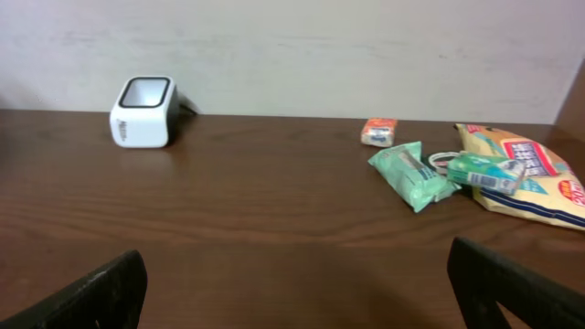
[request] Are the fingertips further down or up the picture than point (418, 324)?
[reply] In the picture, the fingertips appear further up.
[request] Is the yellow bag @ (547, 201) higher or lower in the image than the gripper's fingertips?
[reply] The yellow bag @ (547, 201) is higher in the image.
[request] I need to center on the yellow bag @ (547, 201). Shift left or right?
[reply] The answer is right.
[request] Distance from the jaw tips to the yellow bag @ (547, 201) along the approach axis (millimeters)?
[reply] 226 mm along the approach axis.
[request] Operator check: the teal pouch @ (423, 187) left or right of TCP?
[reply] Hmm, right.
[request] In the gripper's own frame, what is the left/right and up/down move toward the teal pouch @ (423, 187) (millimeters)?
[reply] Move 163 mm right and 107 mm down.
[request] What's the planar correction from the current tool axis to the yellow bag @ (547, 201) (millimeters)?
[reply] It's 301 mm right and 113 mm down in the gripper's frame.
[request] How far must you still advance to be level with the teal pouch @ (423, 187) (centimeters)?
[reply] 24.7 cm in the pointing direction.
